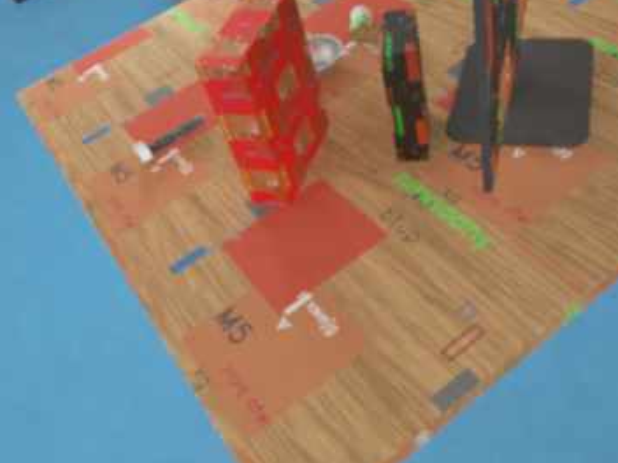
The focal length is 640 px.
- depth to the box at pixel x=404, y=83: 28.4 inches.
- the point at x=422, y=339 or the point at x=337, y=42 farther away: The point at x=337, y=42.
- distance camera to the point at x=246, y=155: 29.8 inches.
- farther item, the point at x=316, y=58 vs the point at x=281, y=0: The point at x=316, y=58.
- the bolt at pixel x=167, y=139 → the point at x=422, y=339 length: 19.3 inches.
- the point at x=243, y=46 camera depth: 26.2 inches.
